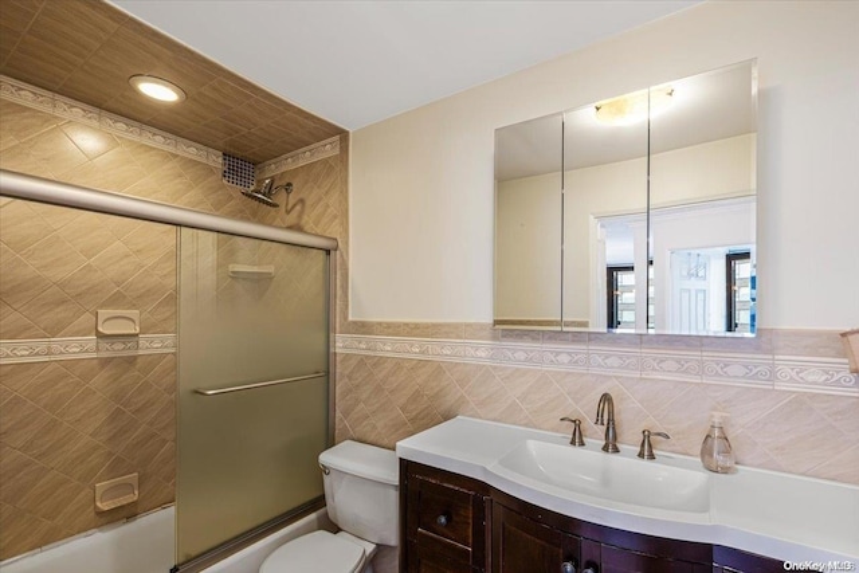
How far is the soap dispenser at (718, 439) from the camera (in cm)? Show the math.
Edges: (713, 412), (721, 473)
True size ≈ 17.9 cm
Size in the image = √((721 - 713)² + (473 - 412)²) = 62 px
Focal length ≈ 410 px
Distance from the camera = focal length · true size / size in the image = 410 · 17.9 / 62 = 118.4 cm
